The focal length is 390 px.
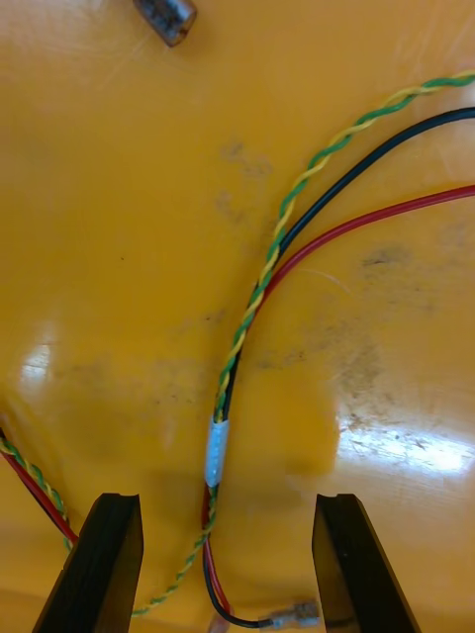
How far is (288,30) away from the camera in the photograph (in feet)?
0.22

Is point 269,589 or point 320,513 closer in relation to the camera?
point 320,513

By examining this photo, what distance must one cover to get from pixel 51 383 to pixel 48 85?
6.7cm

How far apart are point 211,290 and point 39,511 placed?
0.307ft

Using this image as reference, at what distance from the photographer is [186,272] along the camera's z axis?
8.5 cm

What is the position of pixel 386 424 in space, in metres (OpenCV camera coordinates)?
(0.041, 0.028, 0.101)

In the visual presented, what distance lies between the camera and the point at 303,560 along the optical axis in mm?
127

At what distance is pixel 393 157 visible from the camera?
0.243 ft

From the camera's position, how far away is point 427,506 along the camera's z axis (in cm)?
11.4

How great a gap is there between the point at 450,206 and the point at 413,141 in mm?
15

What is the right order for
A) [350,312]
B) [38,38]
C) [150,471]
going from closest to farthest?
[38,38]
[350,312]
[150,471]

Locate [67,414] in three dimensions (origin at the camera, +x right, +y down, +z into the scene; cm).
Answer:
(-4.3, 2.6, 10.4)

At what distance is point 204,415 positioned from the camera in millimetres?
102

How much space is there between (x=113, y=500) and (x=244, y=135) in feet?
0.29

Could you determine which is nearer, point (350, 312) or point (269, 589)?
point (350, 312)

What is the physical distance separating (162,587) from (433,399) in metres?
0.11

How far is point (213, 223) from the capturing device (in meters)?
0.08

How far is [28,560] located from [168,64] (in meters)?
0.15

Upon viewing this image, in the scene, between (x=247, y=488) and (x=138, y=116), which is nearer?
(x=138, y=116)

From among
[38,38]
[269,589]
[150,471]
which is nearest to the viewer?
[38,38]

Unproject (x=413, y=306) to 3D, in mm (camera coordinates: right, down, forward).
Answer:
(41, -2, 87)

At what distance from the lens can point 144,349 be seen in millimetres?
94

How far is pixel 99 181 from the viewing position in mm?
78
